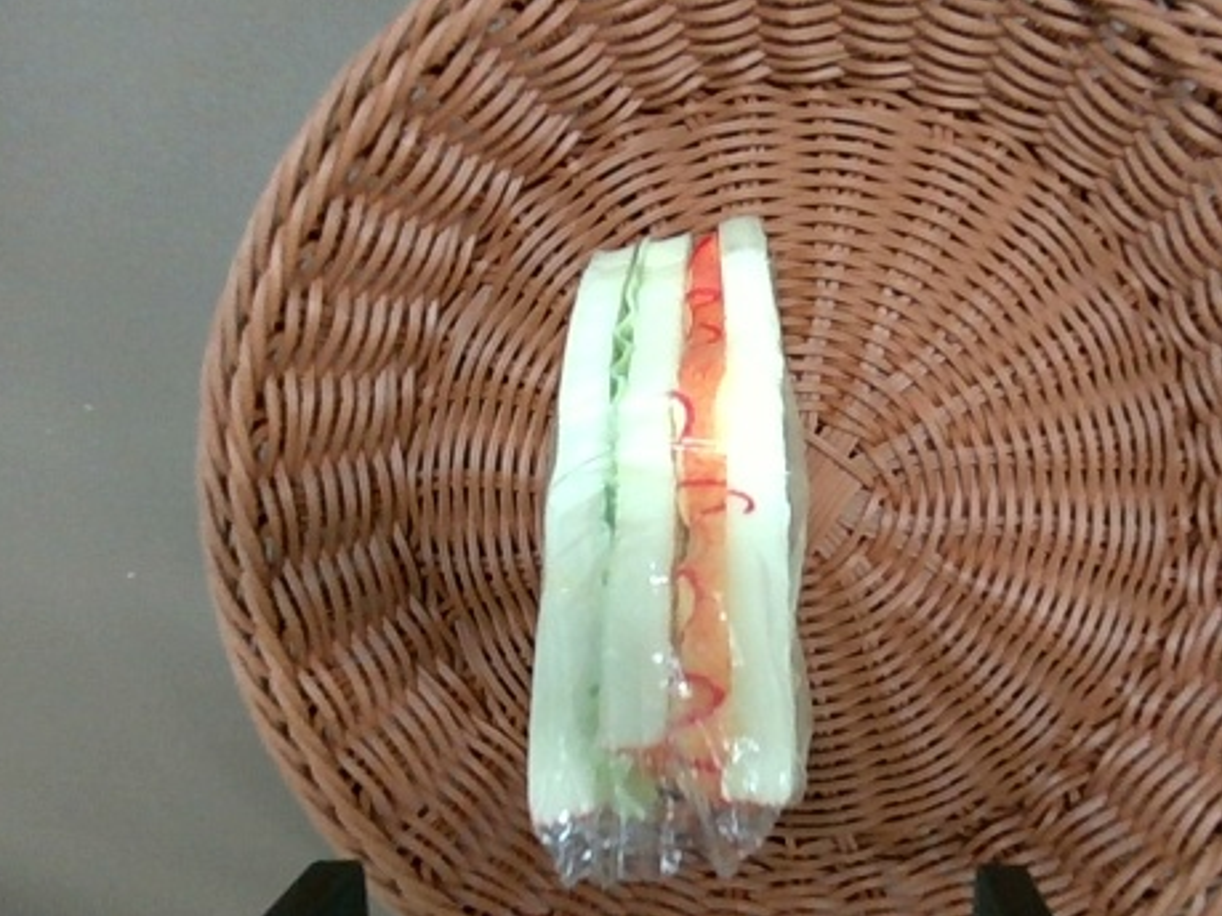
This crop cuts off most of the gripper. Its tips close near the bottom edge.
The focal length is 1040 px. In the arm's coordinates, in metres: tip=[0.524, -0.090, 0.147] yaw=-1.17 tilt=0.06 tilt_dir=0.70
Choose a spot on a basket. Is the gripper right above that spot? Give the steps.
Basket: pixel (1100, 342)
Spot straight below the gripper: (686, 840)
Offset right in the picture ≈ 0.104 m
Offset up in the picture ≈ 0.094 m
Picture right, in the arm's axes = (cos(yaw), sin(yaw)) = (cos(-1.17), sin(-1.17)) = (0.390, -0.921)
Picture up, in the arm's axes = (-sin(yaw), cos(yaw)) = (0.921, 0.390)
Move = offset right · picture right + offset up · picture up = 0.104 · (0.390, -0.921) + 0.094 · (0.921, 0.390) = (0.127, -0.059) m
New position = tip + move = (0.524, -0.090) + (0.127, -0.059) = (0.651, -0.149) m
Distance to move = √(0.127² + (-0.059)²) = 0.140 m
Lined up (within 0.02 m)? 0.140 ≥ 0.02, so no
